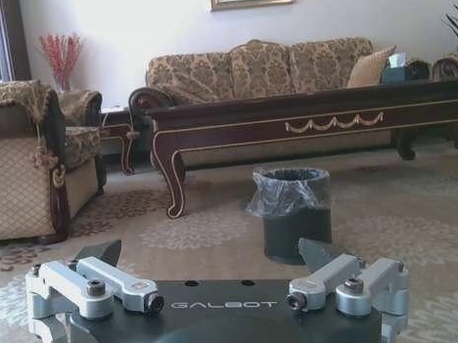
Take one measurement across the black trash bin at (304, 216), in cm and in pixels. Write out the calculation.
Actual size ~ 21.9 cm
Endpoints: (257, 216), (330, 216)
Size in pixels = 330 - 257 = 73 px
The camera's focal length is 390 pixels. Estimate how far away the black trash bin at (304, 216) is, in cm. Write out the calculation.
Depth = focal length * actual size / size in pixels = 390 * 21.9 / 73 = 117.0 cm
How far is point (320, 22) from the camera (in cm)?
369.1
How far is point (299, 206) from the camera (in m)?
1.145
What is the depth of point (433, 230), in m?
1.324
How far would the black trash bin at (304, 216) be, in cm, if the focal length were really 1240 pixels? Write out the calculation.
Depth = focal length * actual size / size in pixels = 1240 * 21.9 / 73 = 372.0 cm
